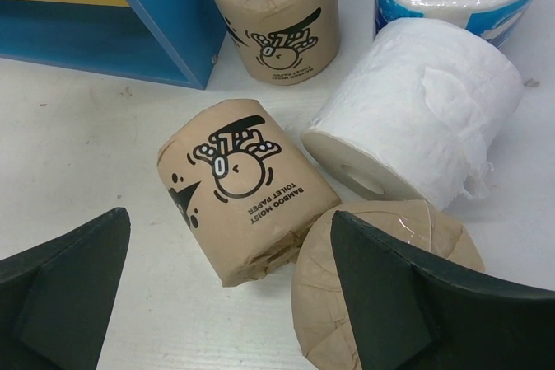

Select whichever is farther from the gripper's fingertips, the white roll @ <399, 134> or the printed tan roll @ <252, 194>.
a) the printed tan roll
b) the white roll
b
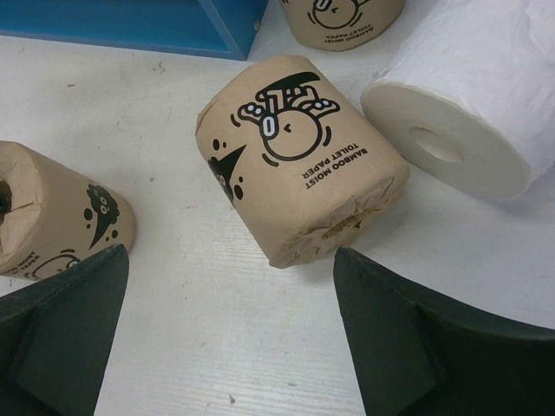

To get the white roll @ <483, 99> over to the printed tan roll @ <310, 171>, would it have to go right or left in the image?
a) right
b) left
b
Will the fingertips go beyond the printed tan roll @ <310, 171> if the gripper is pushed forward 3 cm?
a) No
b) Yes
a
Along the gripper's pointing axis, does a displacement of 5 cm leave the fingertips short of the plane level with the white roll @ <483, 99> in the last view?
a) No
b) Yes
b
